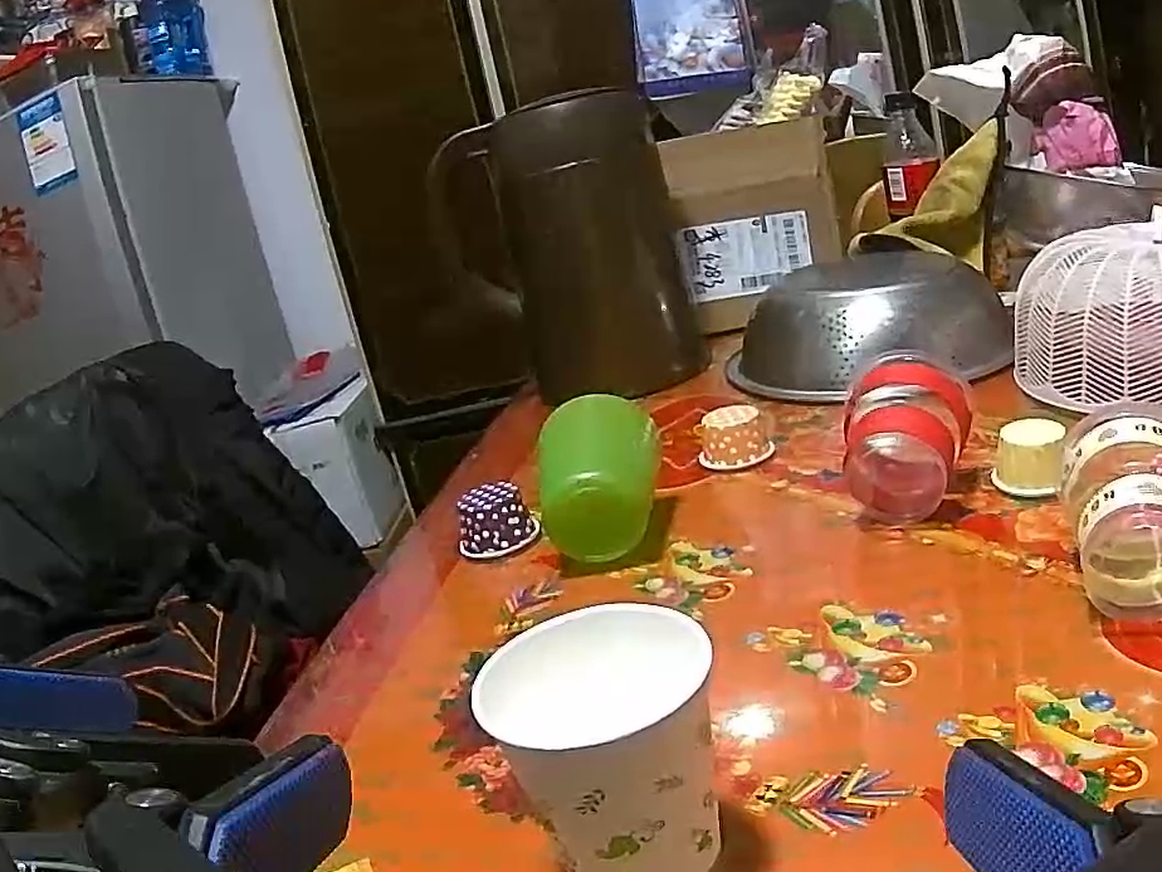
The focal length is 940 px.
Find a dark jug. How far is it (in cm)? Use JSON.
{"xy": [587, 219], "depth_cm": 72.4}
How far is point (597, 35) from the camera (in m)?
1.189
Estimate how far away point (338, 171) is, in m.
1.316
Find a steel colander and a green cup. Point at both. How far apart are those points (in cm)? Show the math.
Steel colander: at (833, 316), depth: about 67.8 cm
Green cup: at (601, 447), depth: about 49.8 cm
Difference across the image: about 19.8 cm
Depth difference = 67.8 - 49.8 = 18.0 cm
Straight-line distance = sqrt(difference across the image^2 + depth difference^2) = sqrt(19.8^2 + 18.0^2) = 26.8 cm
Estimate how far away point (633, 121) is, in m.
0.719
